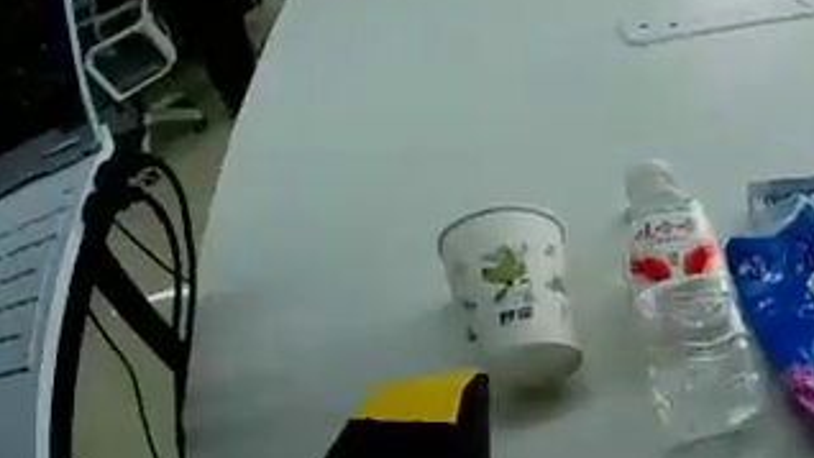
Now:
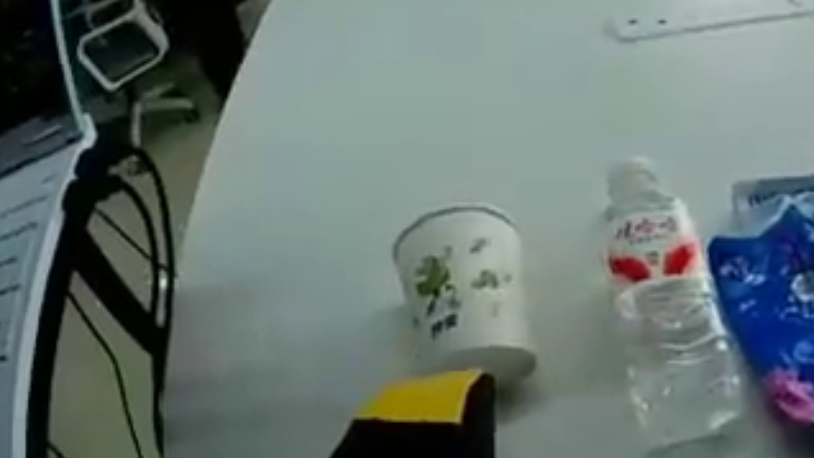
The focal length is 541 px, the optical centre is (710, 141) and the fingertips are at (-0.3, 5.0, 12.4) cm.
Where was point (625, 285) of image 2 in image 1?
[645, 285]
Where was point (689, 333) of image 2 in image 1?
[711, 331]
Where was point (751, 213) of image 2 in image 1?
[767, 213]
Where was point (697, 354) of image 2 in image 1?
[718, 351]
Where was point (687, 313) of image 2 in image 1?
[708, 312]
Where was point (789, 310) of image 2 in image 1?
[806, 307]
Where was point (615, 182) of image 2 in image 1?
[633, 185]
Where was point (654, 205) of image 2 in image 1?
[672, 207]
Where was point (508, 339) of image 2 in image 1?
[555, 335]
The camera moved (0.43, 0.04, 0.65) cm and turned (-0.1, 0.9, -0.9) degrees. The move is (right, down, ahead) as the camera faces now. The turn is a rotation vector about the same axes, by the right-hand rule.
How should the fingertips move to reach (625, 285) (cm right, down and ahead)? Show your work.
In image 1: (645, 285)
Lens distortion: too large to triangulate
Depth ≈ 25.7 cm
Right of the camera ≈ -4.2 cm
Down from the camera ≈ 7.1 cm
From the fingertips = (right, down, depth) − fingertips = (-4.2, 7.1, 25.7) − (-0.3, 5.0, 12.4) = (-3.9, 2.1, 13.3) cm
Between the fingers? no
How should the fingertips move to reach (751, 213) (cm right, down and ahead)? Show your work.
In image 1: (767, 213)
Lens distortion: small
Without the rotation = (767, 213) rotated by (0.1, -0.9, 0.9) degrees = (757, 213)
Disparity in x = 757 − 751 = 6 px, too small to triangulate
Depth ≈ 32.8 cm
Right of the camera = (x − centre x) × depth / focal length = (751 − 710) × 32.8 / 541 = 2.5 cm
Down from the camera = (y − centre y) × depth / focal length = (213 − 141) × 32.8 / 541 = 4.4 cm
From the fingertips = (right, down, depth) − fingertips = (2.5, 4.4, 32.8) − (-0.3, 5.0, 12.4) = (2.8, -0.6, 20.4) cm
Between the fingers? no
